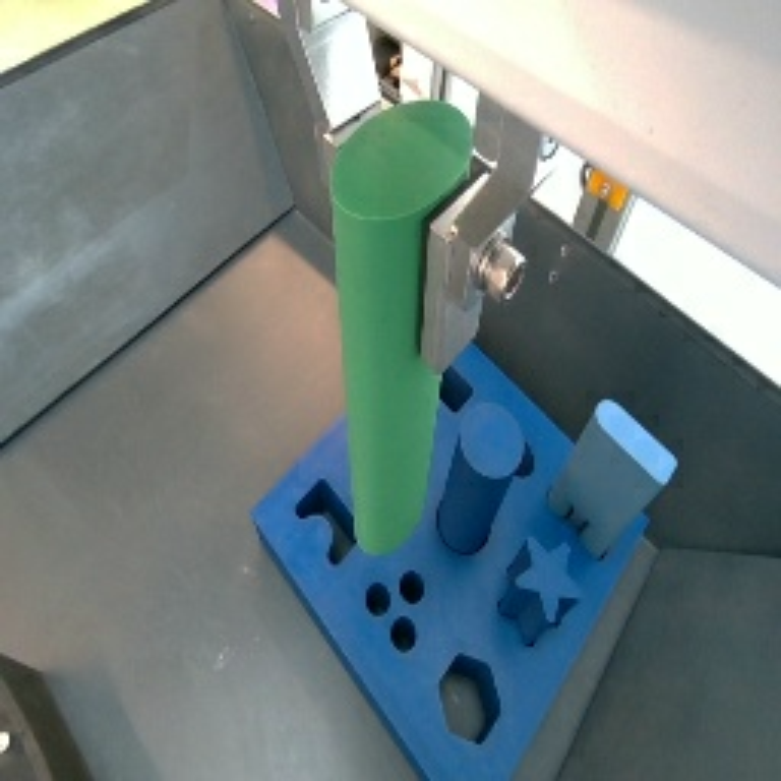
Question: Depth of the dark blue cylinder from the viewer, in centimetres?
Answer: 29.4cm

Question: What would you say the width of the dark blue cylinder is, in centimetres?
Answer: 3.9cm

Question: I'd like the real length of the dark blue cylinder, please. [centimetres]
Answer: 10.2cm

